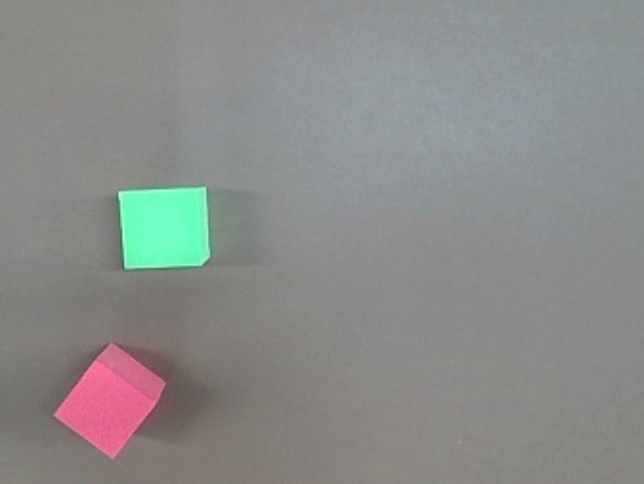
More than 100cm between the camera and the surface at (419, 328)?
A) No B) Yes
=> A) No
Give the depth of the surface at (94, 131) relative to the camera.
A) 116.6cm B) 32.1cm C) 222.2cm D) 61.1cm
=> D) 61.1cm
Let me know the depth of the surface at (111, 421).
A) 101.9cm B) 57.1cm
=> B) 57.1cm
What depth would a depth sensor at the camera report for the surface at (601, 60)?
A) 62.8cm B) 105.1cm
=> A) 62.8cm
